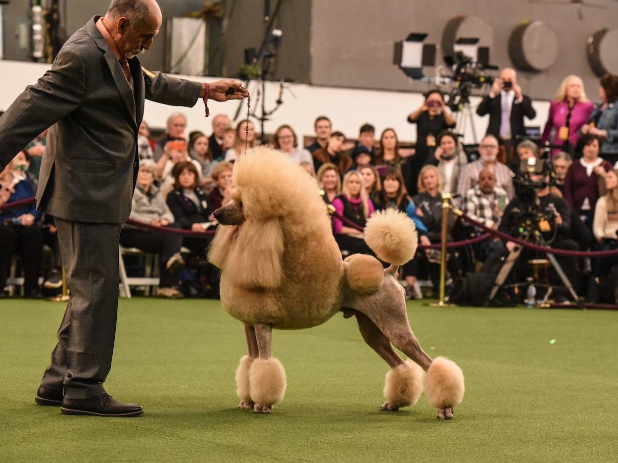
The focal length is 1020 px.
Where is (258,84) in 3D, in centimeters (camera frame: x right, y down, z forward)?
(-75, -219, 1521)

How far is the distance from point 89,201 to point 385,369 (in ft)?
8.55

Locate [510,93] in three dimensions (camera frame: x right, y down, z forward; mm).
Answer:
(2747, -1884, 13978)

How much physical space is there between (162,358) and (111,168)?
243 centimetres

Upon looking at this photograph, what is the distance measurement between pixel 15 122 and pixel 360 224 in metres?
7.49

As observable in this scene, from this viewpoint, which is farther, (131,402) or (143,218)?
(143,218)

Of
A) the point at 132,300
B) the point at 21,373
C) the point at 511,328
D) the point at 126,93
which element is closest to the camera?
the point at 126,93

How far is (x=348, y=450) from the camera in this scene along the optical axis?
381cm

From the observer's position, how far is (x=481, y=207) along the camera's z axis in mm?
12144

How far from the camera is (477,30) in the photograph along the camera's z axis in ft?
57.6

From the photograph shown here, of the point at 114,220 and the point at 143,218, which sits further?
the point at 143,218

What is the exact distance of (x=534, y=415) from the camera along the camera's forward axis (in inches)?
185

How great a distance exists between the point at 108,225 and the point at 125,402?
3.09 feet

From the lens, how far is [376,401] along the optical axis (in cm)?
511

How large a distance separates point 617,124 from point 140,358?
844 cm

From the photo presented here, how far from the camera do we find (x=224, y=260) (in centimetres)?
468

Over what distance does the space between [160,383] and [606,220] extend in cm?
782

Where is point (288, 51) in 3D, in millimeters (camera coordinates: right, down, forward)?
(-344, -2984, 16985)

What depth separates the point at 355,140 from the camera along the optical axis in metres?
15.0

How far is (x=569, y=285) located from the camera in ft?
37.4

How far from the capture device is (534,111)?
1357 cm

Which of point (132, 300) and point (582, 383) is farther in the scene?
point (132, 300)

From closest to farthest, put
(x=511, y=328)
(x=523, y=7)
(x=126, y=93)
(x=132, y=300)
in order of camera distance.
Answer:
(x=126, y=93) → (x=511, y=328) → (x=132, y=300) → (x=523, y=7)
